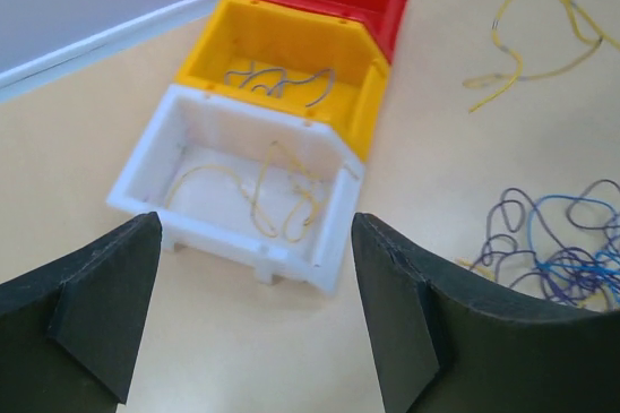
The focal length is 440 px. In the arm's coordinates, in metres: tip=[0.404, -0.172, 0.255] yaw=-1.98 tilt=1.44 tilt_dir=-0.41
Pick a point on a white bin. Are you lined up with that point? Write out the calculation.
White bin: pixel (225, 235)
Going straight down, the gripper lands at: (266, 348)
Error right in the image ~ -0.027 m
Error up in the image ~ 0.059 m
Image right, in the arm's axes = (cos(yaw), sin(yaw)) = (cos(-1.98), sin(-1.98)) = (-0.398, -0.917)
Image up, in the arm's axes = (-sin(yaw), cos(yaw)) = (0.917, -0.398)
Move = error right * image right + error up * image up = -0.027 * (-0.398, -0.917) + 0.059 * (0.917, -0.398) = (0.065, 0.001) m
New position = tip + move = (0.404, -0.172) + (0.065, 0.001) = (0.469, -0.171) m
Length of the move = sqrt(0.065**2 + 0.001**2) = 0.065 m
Lined up (within 0.02 m)? 0.065 >= 0.02, so no
